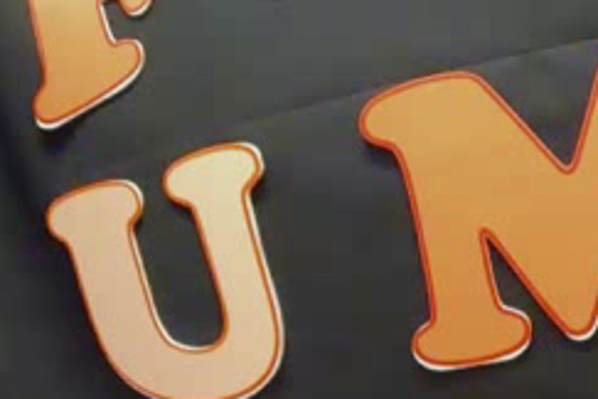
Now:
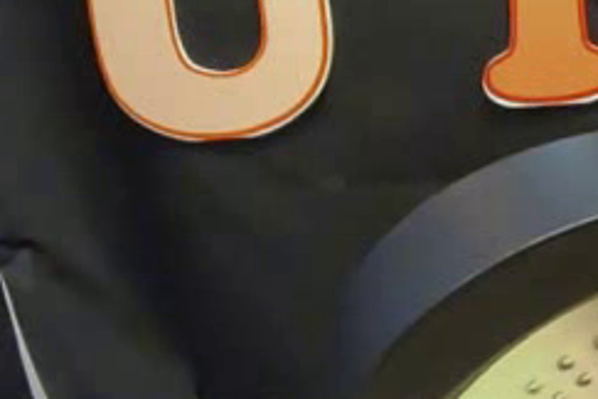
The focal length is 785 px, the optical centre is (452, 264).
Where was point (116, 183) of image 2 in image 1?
out of view
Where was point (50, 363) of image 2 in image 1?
out of view
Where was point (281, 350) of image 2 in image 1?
out of view
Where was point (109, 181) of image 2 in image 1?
out of view
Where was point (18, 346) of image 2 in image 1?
out of view
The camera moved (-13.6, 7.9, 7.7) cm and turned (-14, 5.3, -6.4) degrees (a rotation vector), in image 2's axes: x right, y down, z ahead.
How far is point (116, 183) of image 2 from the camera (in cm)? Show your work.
Match in image 1: out of view, so can't triangulate
Depth ≈ 90.7 cm
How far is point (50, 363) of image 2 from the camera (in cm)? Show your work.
Match in image 1: out of view, so can't triangulate
Depth ≈ 96.7 cm
